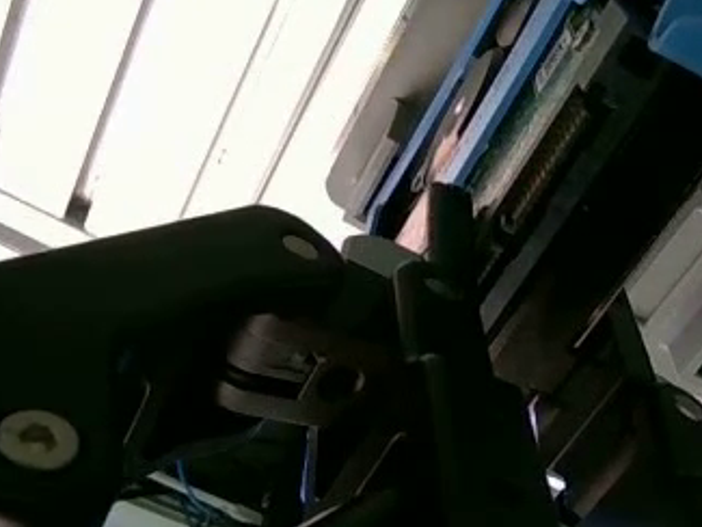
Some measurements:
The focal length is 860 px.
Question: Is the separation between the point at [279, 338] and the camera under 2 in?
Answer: No

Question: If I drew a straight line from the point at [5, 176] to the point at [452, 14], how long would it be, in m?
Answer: Around 0.183 m, point to point.

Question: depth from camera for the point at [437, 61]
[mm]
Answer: The camera is 295 mm from the point at [437, 61].

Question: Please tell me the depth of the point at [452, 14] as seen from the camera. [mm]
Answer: The camera is 288 mm from the point at [452, 14].

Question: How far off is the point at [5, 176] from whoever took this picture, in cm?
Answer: Close to 34.8 cm.

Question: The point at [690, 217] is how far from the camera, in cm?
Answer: The point at [690, 217] sits about 29.6 cm away.

